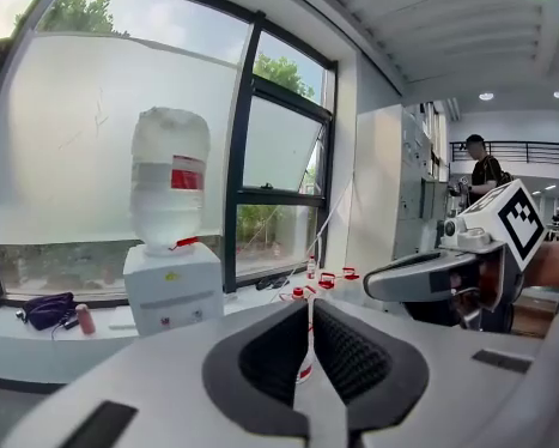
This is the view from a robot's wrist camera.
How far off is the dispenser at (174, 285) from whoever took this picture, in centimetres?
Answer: Approximately 52.7 centimetres.
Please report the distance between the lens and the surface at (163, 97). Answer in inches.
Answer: 35.5 inches from the camera.
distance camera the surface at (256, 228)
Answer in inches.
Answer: Roughly 57.9 inches from the viewpoint.
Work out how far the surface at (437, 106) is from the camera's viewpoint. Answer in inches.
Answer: It's roughly 145.2 inches from the lens.
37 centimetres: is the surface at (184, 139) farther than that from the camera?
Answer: yep
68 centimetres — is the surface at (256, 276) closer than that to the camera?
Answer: nope
